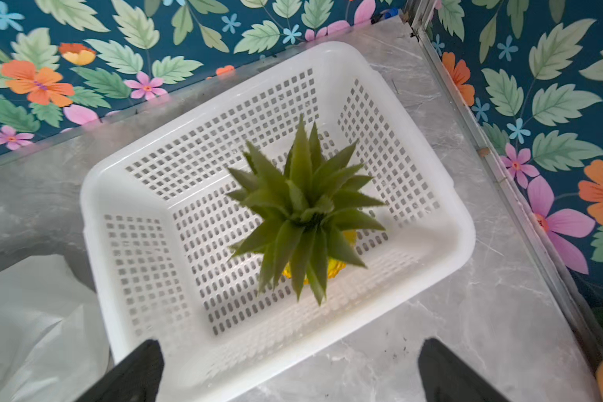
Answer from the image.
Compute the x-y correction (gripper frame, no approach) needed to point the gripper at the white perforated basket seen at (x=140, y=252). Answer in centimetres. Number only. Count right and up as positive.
(-17.5, -10.2)
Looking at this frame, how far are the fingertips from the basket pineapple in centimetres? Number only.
8.4
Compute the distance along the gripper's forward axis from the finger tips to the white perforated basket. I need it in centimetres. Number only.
19.6
